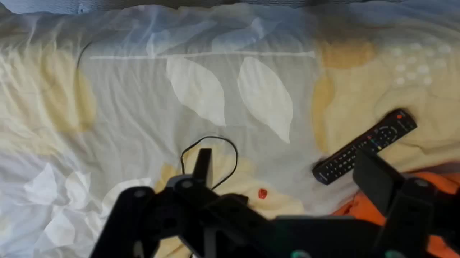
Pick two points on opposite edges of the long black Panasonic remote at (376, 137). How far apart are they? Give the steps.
Real span ≈ 21.0 cm
Edge pixels: (316, 177), (410, 115)
Span in pixels = √((410 - 316)² + (177 - 115)²) = 113 px
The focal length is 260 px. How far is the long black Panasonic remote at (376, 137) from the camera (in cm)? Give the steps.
Distance = focal length · real span / span in pixels = 260 · 21.0 / 113 = 48.3 cm
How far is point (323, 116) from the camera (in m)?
0.518
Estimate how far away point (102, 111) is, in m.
0.608
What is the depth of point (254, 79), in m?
0.516
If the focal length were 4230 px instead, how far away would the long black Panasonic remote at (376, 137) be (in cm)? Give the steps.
Distance = focal length · real span / span in pixels = 4230 · 21.0 / 113 = 786.1 cm
